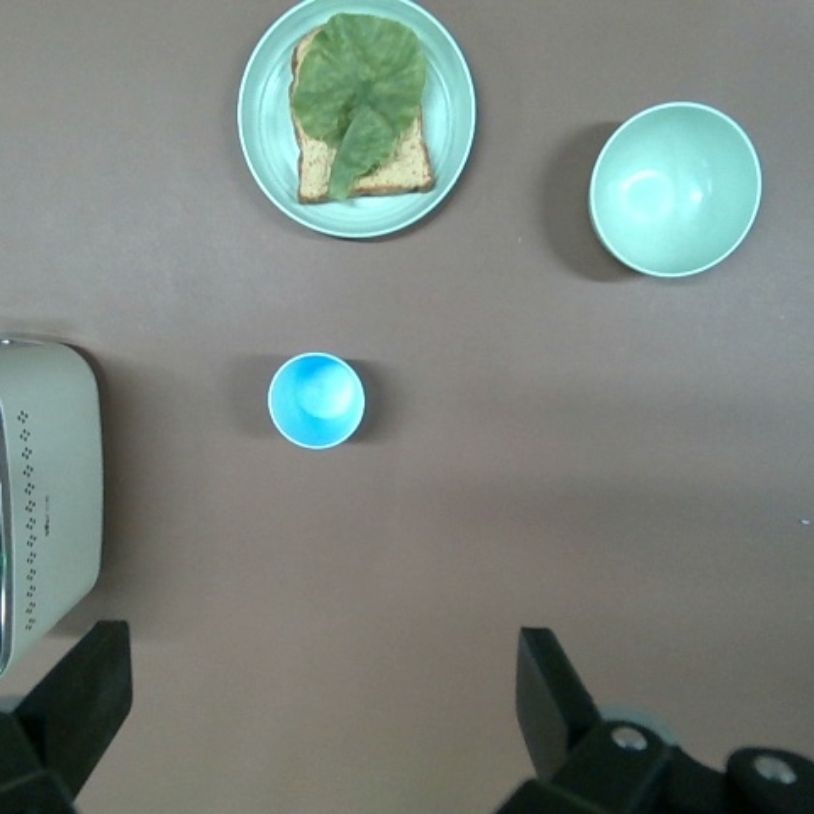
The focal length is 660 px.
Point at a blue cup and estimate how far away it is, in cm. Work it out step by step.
Location: (317, 394)
Opposite edges: (316, 353), (316, 448)
Apparent size = 448 − 353 = 95 px
True size ≈ 8.4 cm
Depth = focal length × true size ÷ apparent size = 660 × 8.4 ÷ 95 = 58.4 cm
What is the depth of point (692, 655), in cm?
63.4
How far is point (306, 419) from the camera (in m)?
0.587
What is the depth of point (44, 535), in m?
0.502
